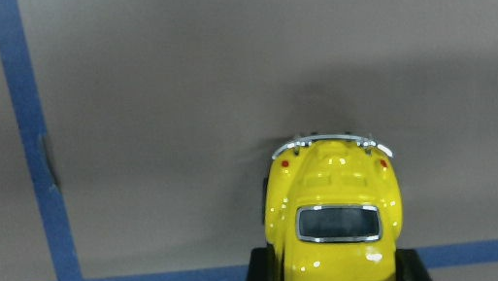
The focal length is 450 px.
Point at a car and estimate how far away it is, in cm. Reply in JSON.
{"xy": [332, 200], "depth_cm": 14.1}
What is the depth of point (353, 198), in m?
0.141
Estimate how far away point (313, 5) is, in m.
0.157
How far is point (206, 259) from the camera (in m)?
0.180
